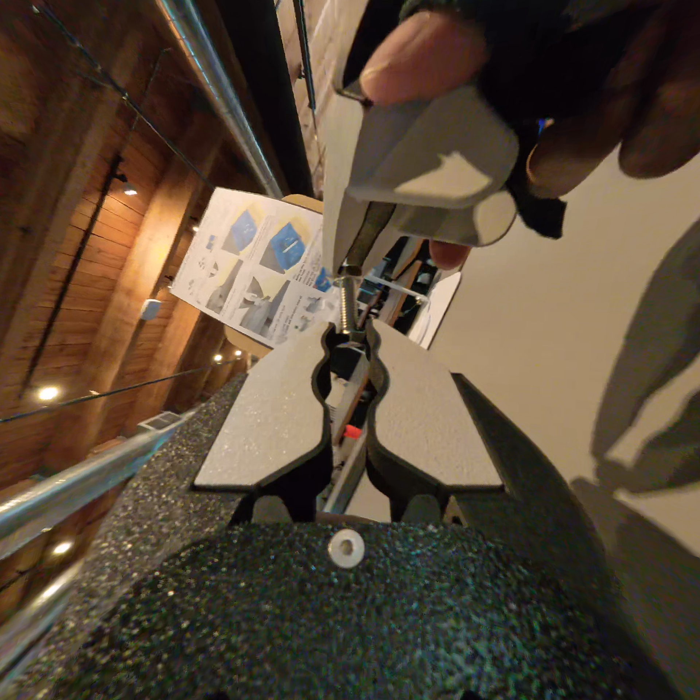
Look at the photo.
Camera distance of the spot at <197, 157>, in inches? 127.3
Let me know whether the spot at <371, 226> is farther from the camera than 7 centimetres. Yes.
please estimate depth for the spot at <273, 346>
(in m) 0.591
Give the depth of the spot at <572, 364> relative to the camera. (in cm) 17.3
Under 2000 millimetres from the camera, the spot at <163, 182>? No.
